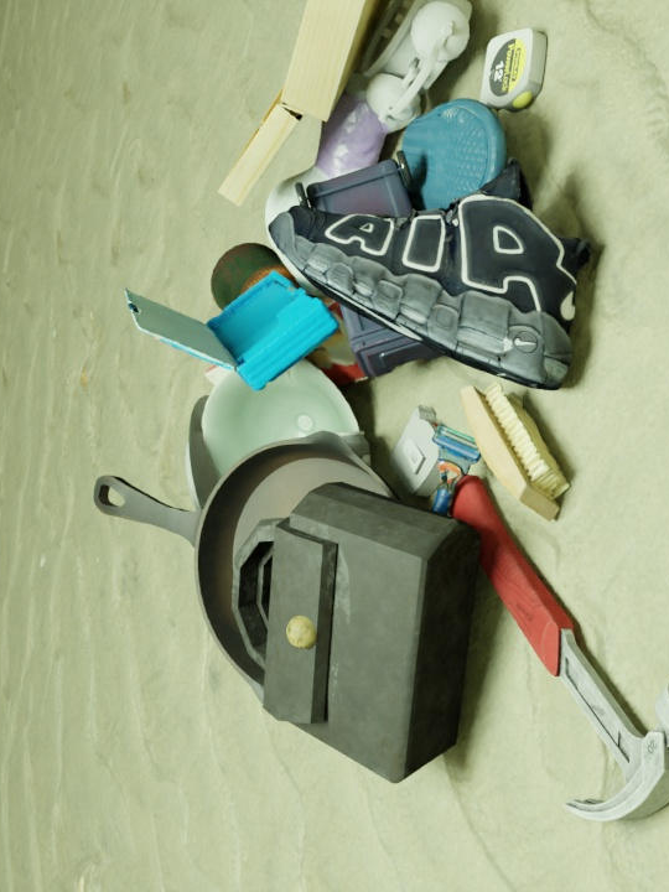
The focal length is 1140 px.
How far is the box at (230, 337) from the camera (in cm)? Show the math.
Opposite edges: (126, 290), (283, 373)
Actual size across the view: about 15.9 cm
Size in pixels = sqrt((283 - 126)^2 + (373 - 290)^2) = 178 px
Distance = focal length * actual size / size in pixels = 1140 * 15.9 / 178 = 101.8 cm
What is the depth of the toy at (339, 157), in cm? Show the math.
Opposite edges: (414, 67), (269, 236)
Actual size across the view: about 21.5 cm
Size in pixels = sqrt((414 - 269)^2 + (236 - 67)^2) = 223 px
Distance = focal length * actual size / size in pixels = 1140 * 21.5 / 223 = 109.9 cm
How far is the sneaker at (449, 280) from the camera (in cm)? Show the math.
Opposite edges: (276, 217), (574, 323)
Actual size across the view: about 23.4 cm
Size in pixels = sqrt((574 - 276)^2 + (323 - 217)^2) = 316 px
Distance = focal length * actual size / size in pixels = 1140 * 23.4 / 316 = 84.4 cm
